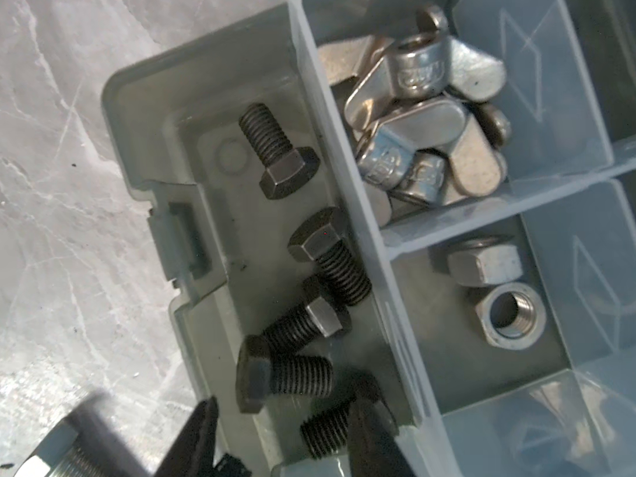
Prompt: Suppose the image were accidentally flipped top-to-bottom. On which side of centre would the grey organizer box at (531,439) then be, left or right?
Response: right

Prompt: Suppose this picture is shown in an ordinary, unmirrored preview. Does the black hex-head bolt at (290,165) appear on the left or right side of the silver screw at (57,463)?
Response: right

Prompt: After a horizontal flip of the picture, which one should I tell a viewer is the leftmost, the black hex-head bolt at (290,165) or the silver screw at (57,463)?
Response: the black hex-head bolt

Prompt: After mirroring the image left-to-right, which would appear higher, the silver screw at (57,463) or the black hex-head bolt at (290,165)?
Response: the black hex-head bolt

